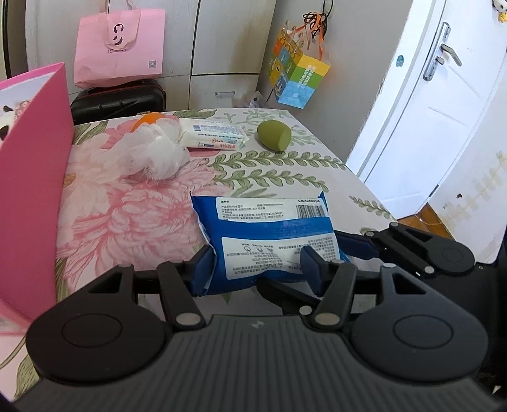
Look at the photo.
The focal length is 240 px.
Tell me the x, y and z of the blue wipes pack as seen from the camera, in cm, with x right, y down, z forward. (0.0, 2.8, 16.1)
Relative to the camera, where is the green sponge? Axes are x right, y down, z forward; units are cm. (2.3, -8.1, 30.2)
